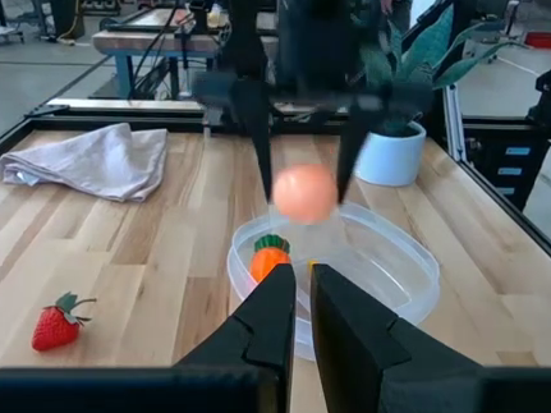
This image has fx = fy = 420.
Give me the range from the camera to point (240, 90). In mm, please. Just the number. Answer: 295
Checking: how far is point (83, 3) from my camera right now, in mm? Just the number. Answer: 4768
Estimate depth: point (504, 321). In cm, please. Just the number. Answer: 37
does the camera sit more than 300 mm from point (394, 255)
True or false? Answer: True
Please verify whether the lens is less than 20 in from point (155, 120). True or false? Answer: False
